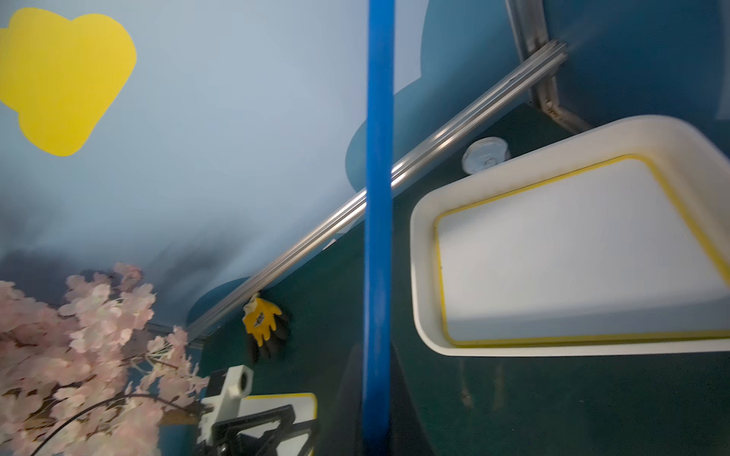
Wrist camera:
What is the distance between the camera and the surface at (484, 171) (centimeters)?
41.7 centimeters
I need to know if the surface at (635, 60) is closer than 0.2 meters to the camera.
No
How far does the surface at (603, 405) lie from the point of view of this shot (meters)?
0.277 meters
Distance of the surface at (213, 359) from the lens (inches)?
31.1 inches
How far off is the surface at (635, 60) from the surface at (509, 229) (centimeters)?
23.9 centimeters
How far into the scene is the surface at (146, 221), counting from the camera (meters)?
0.540 meters
